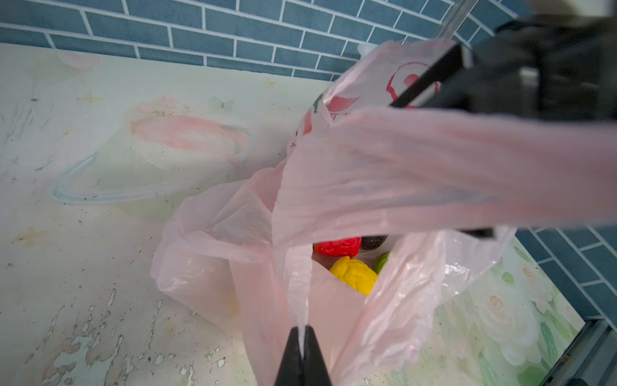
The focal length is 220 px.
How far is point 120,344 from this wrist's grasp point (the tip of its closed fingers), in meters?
0.22

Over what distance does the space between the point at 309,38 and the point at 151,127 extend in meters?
0.41

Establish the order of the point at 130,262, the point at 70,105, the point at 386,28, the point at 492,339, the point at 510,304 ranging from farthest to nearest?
the point at 386,28 > the point at 510,304 > the point at 492,339 > the point at 70,105 > the point at 130,262

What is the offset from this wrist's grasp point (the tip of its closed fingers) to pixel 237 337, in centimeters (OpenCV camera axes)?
(-7.1, 8.5, 14.5)

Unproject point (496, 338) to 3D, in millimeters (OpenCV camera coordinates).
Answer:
(321, 201, 353)

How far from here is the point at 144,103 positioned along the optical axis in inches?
14.27

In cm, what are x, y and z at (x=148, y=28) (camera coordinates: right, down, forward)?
(-28.9, -31.6, 40.9)

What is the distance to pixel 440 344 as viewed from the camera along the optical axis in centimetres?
31.3

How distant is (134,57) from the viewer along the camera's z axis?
43.4cm

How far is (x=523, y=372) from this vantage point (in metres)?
0.34

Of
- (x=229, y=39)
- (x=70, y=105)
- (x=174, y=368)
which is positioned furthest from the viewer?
(x=229, y=39)

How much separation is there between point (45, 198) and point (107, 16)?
0.33 metres

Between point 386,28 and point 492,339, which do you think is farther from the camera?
point 386,28

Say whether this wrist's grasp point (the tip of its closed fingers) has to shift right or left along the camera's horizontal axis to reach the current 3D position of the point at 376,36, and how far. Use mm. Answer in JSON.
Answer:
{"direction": "right", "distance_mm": 202}

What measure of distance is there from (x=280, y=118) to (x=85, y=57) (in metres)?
0.34

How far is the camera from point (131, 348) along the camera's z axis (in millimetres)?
209

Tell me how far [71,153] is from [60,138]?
0.096 feet

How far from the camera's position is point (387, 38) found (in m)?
0.60

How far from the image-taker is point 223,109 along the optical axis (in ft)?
1.36

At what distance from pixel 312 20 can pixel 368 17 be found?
15.1 centimetres

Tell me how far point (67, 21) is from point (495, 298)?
2.883 feet

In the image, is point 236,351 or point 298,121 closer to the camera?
point 236,351

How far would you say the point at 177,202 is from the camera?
0.966 feet

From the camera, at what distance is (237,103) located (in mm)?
435

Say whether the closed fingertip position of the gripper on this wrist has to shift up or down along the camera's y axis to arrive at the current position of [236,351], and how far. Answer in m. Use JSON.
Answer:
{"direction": "down", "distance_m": 0.095}

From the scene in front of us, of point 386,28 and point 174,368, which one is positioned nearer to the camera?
point 174,368

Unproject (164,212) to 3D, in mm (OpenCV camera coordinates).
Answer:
(-180, 6, 283)
